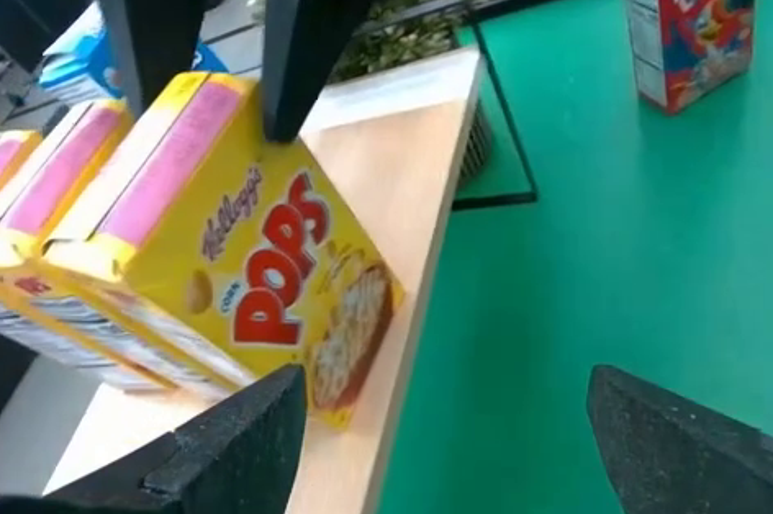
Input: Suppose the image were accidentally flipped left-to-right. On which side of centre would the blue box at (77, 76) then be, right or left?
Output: right
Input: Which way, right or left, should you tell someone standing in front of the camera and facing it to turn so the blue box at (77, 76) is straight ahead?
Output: right
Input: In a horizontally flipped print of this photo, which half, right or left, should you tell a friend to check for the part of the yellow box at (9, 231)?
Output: right
